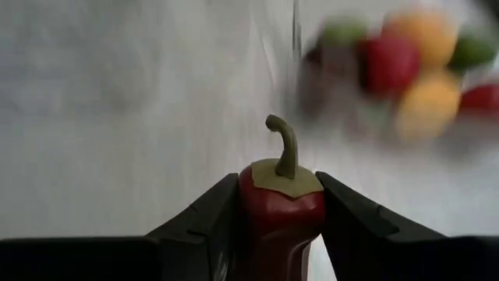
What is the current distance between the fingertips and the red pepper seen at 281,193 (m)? approx. 0.024 m
